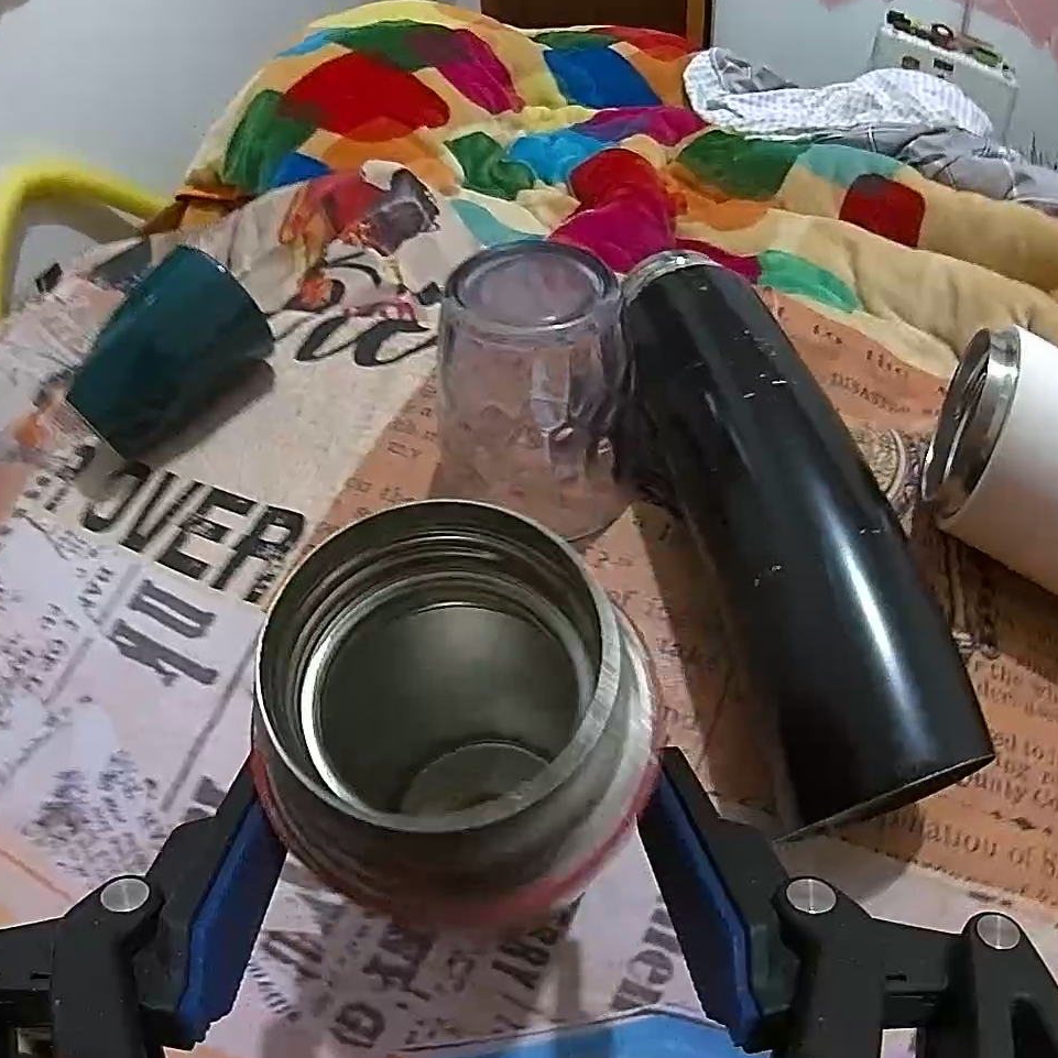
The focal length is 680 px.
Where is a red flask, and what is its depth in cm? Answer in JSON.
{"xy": [448, 704], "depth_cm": 11.1}
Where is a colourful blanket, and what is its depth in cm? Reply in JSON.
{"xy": [437, 87], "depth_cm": 58.5}
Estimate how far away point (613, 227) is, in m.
0.471
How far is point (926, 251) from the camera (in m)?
0.427
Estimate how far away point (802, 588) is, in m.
0.156
